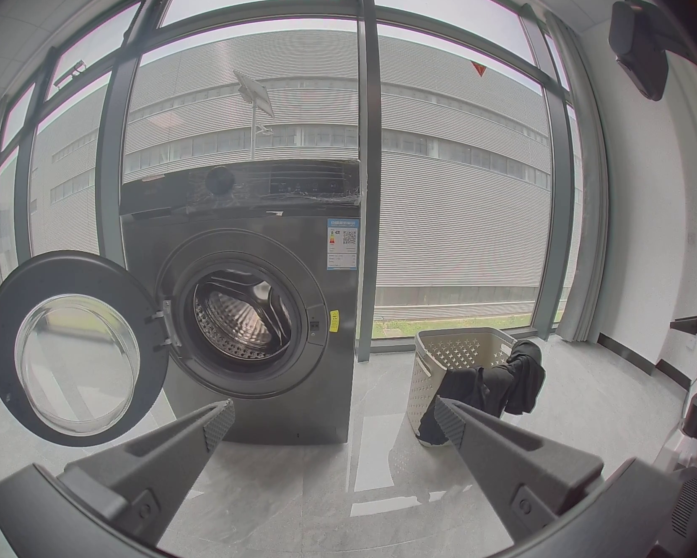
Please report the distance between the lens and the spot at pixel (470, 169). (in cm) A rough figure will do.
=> I'd say 112 centimeters.
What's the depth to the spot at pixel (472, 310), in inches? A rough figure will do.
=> The camera is 53 inches from the spot at pixel (472, 310).
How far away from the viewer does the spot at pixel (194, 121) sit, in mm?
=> Maybe 862 millimeters.
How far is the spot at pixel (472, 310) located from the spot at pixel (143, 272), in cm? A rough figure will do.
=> About 165 centimeters, straight-line.
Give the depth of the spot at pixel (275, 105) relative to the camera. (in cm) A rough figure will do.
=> Roughly 91 centimeters from the viewpoint.
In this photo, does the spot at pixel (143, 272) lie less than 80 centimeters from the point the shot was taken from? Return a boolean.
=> true
